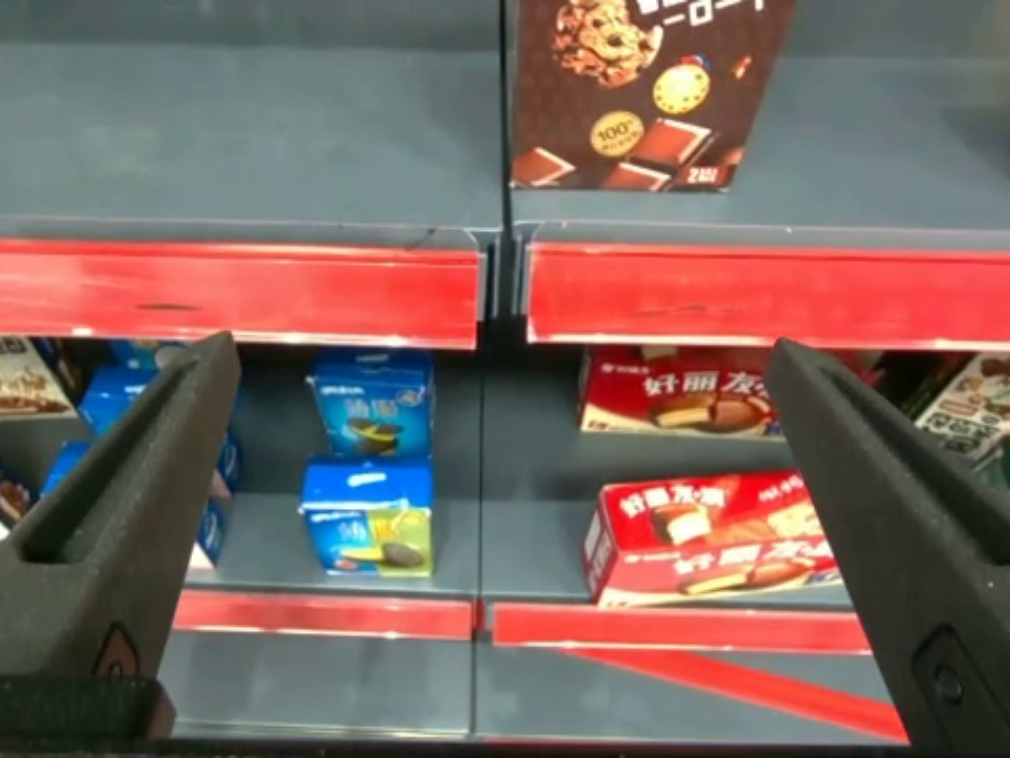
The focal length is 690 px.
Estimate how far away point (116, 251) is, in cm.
27.6
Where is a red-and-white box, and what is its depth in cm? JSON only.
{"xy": [697, 537], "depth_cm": 53.7}
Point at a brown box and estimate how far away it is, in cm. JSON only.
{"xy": [640, 70], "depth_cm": 24.5}
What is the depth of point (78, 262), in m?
0.277
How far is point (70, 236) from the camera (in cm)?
27.9
